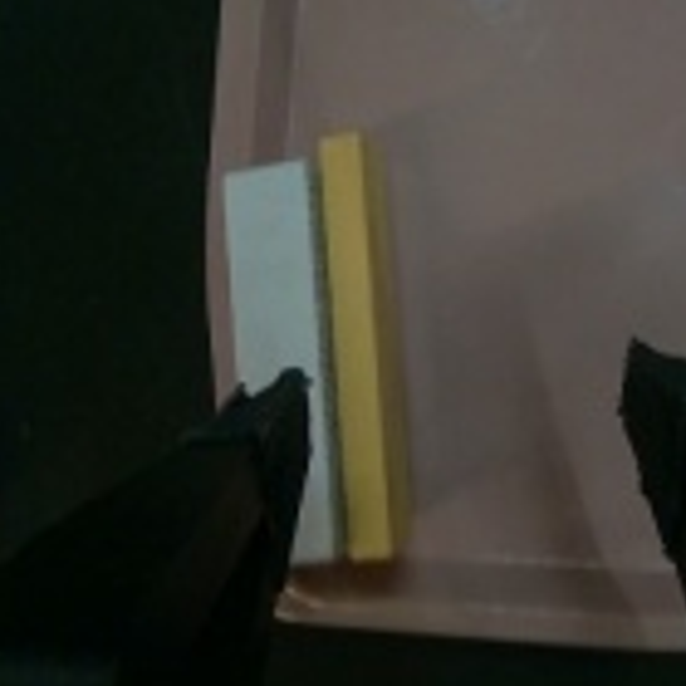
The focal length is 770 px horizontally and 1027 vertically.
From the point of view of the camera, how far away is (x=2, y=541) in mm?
267

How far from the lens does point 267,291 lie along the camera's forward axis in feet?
0.64

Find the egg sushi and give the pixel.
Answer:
[330, 350]

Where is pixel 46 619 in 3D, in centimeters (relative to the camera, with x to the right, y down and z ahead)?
(-2.9, 2.0, 7.9)

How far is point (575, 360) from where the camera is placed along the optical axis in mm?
203

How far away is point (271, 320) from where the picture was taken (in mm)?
195

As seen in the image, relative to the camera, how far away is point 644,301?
0.646ft

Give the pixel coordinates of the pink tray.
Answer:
[610, 22]

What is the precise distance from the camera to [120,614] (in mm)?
79

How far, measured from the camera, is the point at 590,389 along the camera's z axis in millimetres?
203

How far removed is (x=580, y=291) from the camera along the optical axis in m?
0.20
